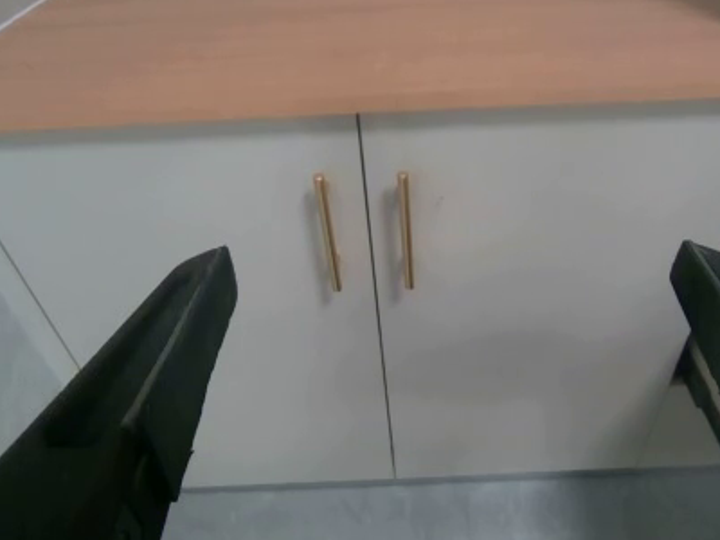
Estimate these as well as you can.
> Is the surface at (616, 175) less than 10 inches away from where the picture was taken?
No.
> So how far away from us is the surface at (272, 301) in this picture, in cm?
71.0 centimetres.
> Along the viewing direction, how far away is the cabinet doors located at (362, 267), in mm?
671 millimetres.
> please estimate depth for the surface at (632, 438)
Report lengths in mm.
901 millimetres.
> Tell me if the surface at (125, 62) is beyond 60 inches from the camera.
No.
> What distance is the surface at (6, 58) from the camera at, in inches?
26.2 inches.
